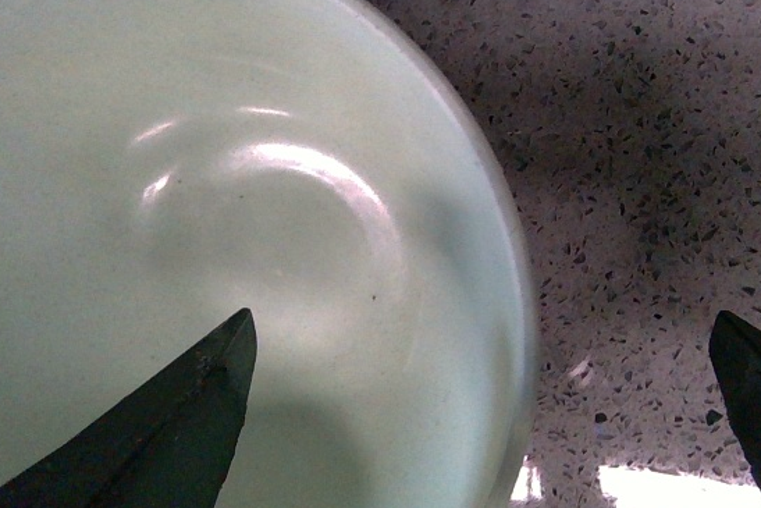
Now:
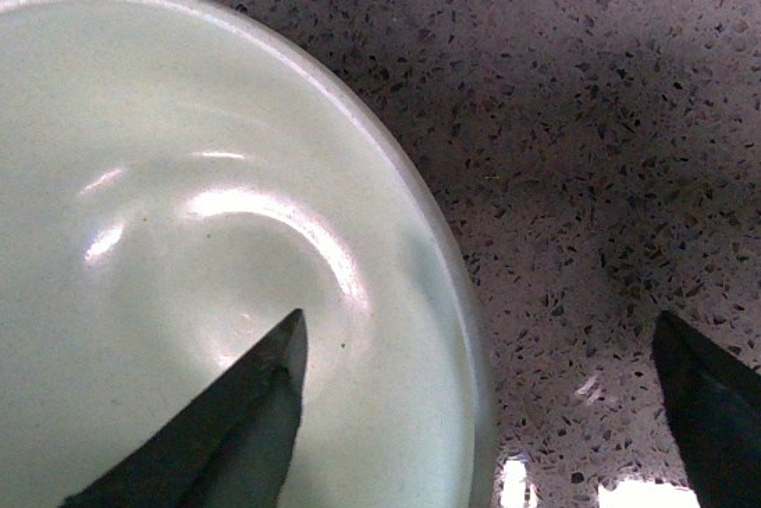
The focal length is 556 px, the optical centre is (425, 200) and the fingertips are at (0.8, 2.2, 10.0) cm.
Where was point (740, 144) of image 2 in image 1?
[751, 94]
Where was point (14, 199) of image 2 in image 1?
[58, 161]
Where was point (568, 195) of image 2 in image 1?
[587, 147]
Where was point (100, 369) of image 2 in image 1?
[139, 326]
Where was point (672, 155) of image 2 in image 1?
[686, 106]
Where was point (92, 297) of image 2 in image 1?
[130, 257]
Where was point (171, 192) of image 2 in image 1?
[205, 153]
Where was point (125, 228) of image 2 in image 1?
[161, 190]
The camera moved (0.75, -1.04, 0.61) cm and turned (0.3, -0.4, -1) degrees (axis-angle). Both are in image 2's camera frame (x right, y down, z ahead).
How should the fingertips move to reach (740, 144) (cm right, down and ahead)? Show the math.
Match in image 1: (751, 94)
Lens distortion: small
Corrected for the turn = (751, 94) rotated by (-0.3, 0.4, 1) degrees = (758, 102)
Shift in y = 102 - 144 = -42 px
Pixels from centre = 102 - 200 = -98 px
Depth = (focal length · move down - pixels from centre · move ahead) / shift = (556 · (-1.04) - (-98) · 0.61) / (-42) = (-578.24 - (-59.78)) / (-42) = -518.46 / (-42) = 12.3 cm
Right of the camera = (x - centre x) · depth / focal length = (740 - 425) · 12.3 / 556 = 7.0 cm
Down from the camera = (y - centre y) · depth / focal length = (144 - 200) · 12.3 / 556 = -1.2 cm
Offset = (right, down, depth) - fingertips = (7.0, -1.2, 12.3) - (0.8, 2.2, 10.0) = (6.2, -3.4, 2.3) cm
Between the fingers? no
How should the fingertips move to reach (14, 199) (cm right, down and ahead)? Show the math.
Match in image 1: (58, 161)
Lens distortion: small
Corrected for the turn = (58, 161) rotated by (-0.3, 0.4, 1) degrees = (64, 158)
Shift in x = 64 - 14 = 50 px
Pixels from centre = 64 - 425 = -361 px
Depth = (focal length · move right - pixels from centre · move ahead) / shift = (556 · 0.75 - (-361) · 0.61) / 50 = (417 - (-220.21)) / 50 = 637.21 / 50 = 12.7 cm
Right of the camera = (x - centre x) · depth / focal length = (14 - 425) · 12.7 / 556 = -9.4 cm
Down from the camera = (y - centre y) · depth / focal length = (199 - 200) · 12.7 / 556 = 0.0 cm
Offset = (right, down, depth) - fingertips = (-9.4, 0.0, 12.7) - (0.8, 2.2, 10.0) = (-10.2, -2.2, 2.7) cm
Between the fingers? no
